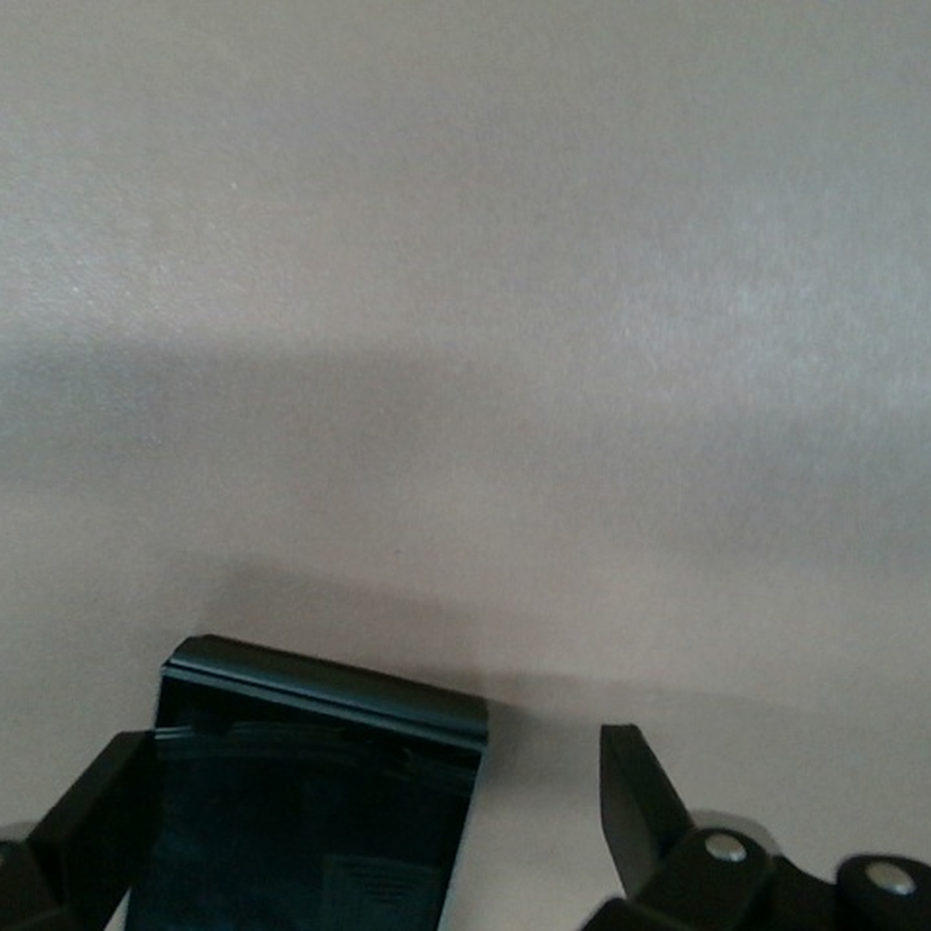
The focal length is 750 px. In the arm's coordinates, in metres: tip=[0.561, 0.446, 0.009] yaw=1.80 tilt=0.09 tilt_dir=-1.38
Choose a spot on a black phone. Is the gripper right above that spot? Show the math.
Black phone: pixel (321, 815)
Where the gripper would land: (380, 741)
Gap right in the picture: about -0.010 m
Gap up in the picture: about -0.010 m
Picture right, in the arm's axes = (cos(yaw), sin(yaw)) = (cos(1.80), sin(1.80)) = (-0.227, 0.974)
Picture up, in the arm's axes = (-sin(yaw), cos(yaw)) = (-0.974, -0.227)
Move = gap right * picture right + gap up * picture up = -0.010 * (-0.227, 0.974) + (-0.010) * (-0.974, -0.227) = (0.012, -0.007) m
Target = tip + move = (0.561, 0.446) + (0.012, -0.007) = (0.573, 0.439) m
Length of the move = sqrt(0.012^2 + (-0.007)^2) = 0.014 m
Lined up (within 0.02 m)? 0.014 < 0.02, so yes
